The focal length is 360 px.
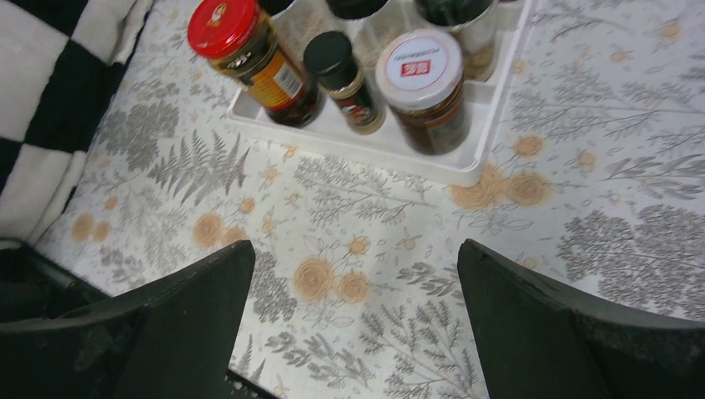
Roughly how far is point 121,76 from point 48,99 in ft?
0.352

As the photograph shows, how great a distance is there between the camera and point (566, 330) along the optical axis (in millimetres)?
72

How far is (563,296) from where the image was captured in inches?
3.40

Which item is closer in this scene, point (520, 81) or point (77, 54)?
point (520, 81)

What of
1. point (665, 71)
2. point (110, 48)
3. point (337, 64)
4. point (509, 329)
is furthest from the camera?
point (110, 48)

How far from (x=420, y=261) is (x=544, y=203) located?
112mm

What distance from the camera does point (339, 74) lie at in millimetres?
274

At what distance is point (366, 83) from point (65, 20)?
43.6 centimetres

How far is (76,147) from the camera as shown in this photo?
50.5 cm

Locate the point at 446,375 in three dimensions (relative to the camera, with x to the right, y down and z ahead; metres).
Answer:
(0.071, 0.134, 0.280)

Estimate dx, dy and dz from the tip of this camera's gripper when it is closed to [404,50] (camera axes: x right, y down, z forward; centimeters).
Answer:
(3.6, -12.9, 11.0)

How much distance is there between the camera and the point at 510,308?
0.321ft

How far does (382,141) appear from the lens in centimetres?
35.5

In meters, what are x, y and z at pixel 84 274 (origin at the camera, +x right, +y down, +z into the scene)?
(-0.345, 0.090, 0.451)

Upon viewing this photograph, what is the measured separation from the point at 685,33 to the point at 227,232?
45.5 centimetres

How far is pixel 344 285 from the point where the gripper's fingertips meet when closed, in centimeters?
18.9

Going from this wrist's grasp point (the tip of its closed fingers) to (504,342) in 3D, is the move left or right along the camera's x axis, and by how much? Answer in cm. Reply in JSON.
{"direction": "right", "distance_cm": 4.3}

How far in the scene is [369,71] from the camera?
357 mm

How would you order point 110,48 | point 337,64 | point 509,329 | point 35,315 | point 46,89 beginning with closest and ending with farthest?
point 509,329, point 337,64, point 35,315, point 46,89, point 110,48

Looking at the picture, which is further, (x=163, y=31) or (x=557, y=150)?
(x=163, y=31)

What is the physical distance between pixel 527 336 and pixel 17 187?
0.599 meters

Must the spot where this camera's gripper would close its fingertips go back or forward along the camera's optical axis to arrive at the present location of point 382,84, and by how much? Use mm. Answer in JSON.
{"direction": "forward", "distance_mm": 109}

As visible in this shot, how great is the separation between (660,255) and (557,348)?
0.251m

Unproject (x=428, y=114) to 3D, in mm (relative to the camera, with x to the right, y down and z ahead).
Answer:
(53, -65, 263)

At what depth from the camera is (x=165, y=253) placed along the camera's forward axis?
0.415 meters

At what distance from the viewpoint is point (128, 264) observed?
0.430 m

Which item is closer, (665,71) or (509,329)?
(509,329)
